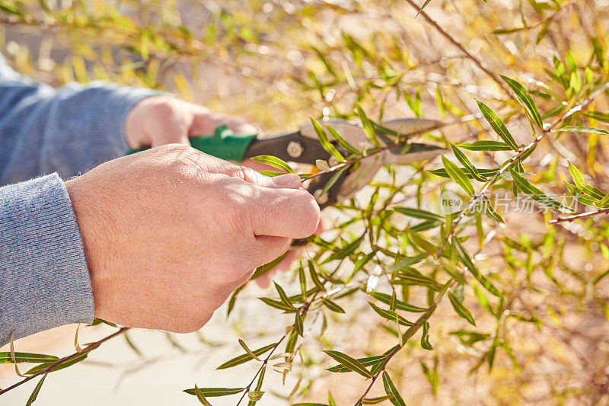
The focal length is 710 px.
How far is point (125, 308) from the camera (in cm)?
30.1
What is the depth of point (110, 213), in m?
0.29
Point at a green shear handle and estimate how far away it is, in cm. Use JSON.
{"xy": [220, 144], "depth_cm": 40.8}
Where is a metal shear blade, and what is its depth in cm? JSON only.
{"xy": [375, 159], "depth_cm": 34.2}
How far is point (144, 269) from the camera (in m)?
0.29
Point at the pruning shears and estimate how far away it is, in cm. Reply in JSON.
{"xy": [314, 150], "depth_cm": 39.1}
